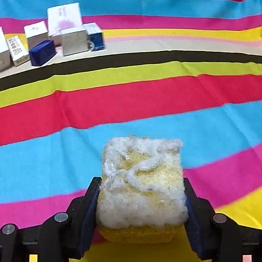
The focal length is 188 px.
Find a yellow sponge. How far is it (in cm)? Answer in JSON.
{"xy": [141, 184], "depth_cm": 9.9}
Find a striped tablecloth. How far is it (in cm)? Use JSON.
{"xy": [21, 166], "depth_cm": 14.1}
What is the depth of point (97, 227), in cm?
9.3
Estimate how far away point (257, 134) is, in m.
0.184
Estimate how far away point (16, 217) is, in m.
0.111
